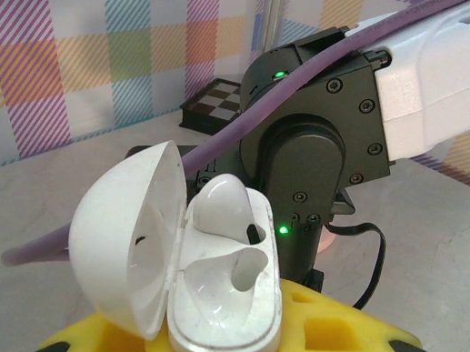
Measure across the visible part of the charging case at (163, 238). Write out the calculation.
Physical span ≈ 4.2 cm
Edges: (96, 181), (279, 337)
Span in the image = √((279 - 96)² + (337 - 181)²) = 240 px
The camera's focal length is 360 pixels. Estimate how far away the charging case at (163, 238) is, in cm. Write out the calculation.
Depth = focal length · physical span / span in the image = 360 · 4.2 / 240 = 6.3 cm
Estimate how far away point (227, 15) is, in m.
0.77
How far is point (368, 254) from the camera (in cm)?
46.2
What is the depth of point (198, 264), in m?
0.07
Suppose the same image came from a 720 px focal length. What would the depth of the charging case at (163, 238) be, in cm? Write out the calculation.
Depth = focal length · physical span / span in the image = 720 · 4.2 / 240 = 12.6 cm
